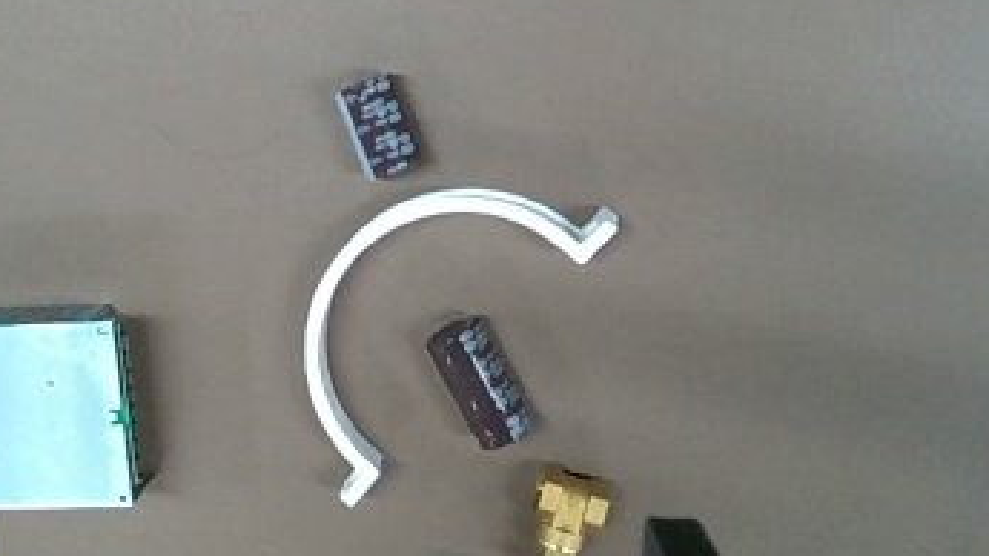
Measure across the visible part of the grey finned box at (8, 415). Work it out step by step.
True size ≈ 10.3 cm
Opposite edges: (4, 310), (12, 508)
Size in pixels = √((12 − 4)² + (508 − 310)²) = 198 px
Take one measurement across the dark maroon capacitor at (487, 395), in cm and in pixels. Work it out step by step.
True size ≈ 6.6 cm
Opposite edges: (453, 326), (512, 444)
Size in pixels = √((512 − 453)² + (444 − 326)²) = 132 px
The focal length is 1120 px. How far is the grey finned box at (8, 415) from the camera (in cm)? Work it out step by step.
Depth = focal length × true size / size in pixels = 1120 × 10.3 / 198 = 58.3 cm
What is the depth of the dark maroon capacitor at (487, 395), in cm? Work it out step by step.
Depth = focal length × true size / size in pixels = 1120 × 6.6 / 132 = 56.0 cm
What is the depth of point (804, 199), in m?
0.546
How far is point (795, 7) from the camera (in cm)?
53.4
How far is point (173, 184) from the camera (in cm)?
57.7
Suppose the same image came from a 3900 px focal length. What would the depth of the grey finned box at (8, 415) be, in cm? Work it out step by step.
Depth = focal length × true size / size in pixels = 3900 × 10.3 / 198 = 202.9 cm
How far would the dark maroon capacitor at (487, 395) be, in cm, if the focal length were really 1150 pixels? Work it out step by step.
Depth = focal length × true size / size in pixels = 1150 × 6.6 / 132 = 57.5 cm
